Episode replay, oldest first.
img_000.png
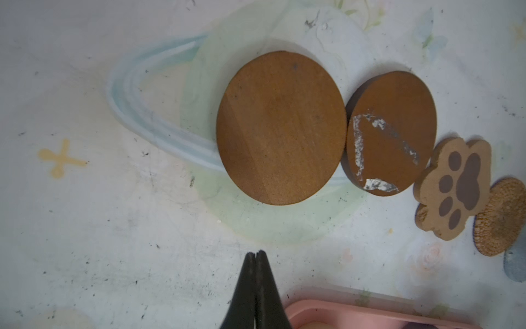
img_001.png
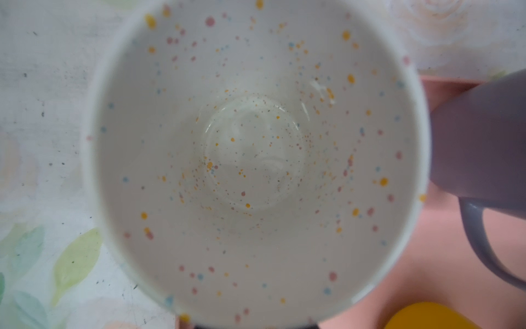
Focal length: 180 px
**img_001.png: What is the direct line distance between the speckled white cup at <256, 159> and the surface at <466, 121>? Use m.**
0.138

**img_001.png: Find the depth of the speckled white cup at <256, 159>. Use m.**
0.139

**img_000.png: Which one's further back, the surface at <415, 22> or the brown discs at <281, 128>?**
surface at <415, 22>

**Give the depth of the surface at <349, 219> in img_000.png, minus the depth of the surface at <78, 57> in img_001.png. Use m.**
0.048

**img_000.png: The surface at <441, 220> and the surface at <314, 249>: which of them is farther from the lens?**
surface at <441, 220>

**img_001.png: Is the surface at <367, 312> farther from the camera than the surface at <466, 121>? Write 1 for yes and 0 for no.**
1

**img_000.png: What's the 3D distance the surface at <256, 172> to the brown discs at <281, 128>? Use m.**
0.037

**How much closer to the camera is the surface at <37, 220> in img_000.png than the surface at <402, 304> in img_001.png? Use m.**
0.035

